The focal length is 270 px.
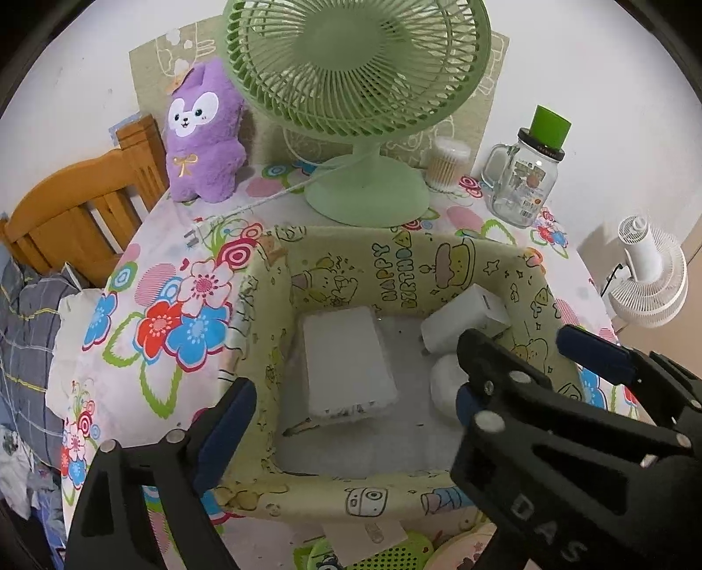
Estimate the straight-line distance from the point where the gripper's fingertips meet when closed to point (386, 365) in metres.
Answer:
0.05

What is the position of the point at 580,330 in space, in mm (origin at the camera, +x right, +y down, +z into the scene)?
(126, 13, 112)

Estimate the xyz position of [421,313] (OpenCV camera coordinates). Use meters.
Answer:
(0.056, 0.006, 0.222)

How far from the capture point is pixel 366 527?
0.12m

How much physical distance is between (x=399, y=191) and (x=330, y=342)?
0.24m

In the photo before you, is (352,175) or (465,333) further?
(352,175)

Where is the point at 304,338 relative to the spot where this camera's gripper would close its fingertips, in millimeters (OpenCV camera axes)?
(-35, -12, 55)

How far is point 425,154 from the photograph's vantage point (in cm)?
39.1

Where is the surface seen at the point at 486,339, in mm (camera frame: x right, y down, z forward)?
(53, 13, 99)

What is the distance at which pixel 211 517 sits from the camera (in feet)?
0.45

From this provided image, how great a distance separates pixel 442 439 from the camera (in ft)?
0.59

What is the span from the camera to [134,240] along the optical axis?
29.0 centimetres

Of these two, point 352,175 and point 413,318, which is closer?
point 413,318

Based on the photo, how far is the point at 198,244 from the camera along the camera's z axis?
285 millimetres

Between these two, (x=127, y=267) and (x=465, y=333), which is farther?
(x=127, y=267)

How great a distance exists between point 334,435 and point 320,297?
0.10m

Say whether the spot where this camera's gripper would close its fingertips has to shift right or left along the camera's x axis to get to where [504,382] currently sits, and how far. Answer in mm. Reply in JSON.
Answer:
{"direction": "right", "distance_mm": 47}

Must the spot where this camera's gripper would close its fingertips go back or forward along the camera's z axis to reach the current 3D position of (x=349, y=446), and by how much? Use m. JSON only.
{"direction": "forward", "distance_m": 0.045}

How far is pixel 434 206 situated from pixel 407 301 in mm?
204

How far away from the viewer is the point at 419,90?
150mm

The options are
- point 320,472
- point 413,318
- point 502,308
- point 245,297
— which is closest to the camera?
point 245,297

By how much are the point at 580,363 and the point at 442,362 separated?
0.10m

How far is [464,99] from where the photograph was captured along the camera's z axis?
161 millimetres

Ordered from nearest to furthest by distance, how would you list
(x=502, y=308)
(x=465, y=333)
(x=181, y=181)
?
(x=465, y=333) < (x=502, y=308) < (x=181, y=181)

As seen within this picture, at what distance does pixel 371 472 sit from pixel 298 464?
0.171 ft

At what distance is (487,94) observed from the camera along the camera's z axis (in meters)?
0.29

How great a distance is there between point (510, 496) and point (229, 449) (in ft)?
0.29
